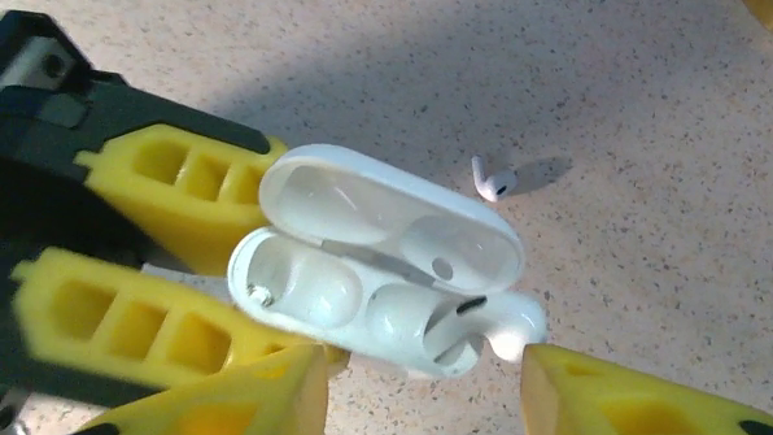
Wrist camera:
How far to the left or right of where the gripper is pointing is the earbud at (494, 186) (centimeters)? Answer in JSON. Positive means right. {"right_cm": 4.2}
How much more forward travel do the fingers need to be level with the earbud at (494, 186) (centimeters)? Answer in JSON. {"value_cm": 19.0}
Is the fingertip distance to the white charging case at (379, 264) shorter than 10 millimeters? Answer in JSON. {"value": false}
